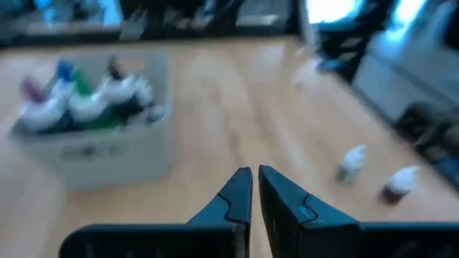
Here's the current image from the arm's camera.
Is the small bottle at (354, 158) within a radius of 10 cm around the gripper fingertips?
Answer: no
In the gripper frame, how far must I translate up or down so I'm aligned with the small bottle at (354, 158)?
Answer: 5.3 cm down
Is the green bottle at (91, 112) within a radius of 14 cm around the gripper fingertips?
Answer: no
